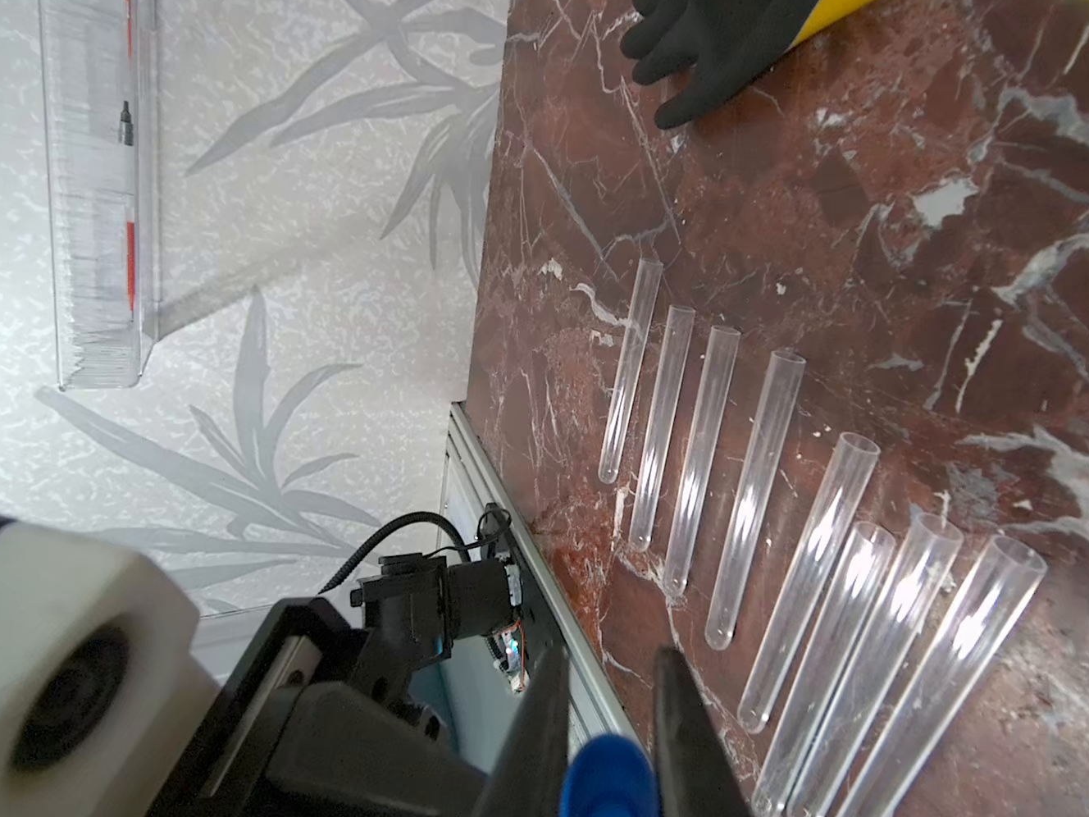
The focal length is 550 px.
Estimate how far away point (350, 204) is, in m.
0.65
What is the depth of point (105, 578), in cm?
7.7
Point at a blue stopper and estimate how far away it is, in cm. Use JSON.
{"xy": [612, 787], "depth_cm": 8.1}
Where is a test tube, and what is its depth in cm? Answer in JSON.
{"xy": [721, 339], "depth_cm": 28.8}
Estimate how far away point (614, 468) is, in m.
0.39
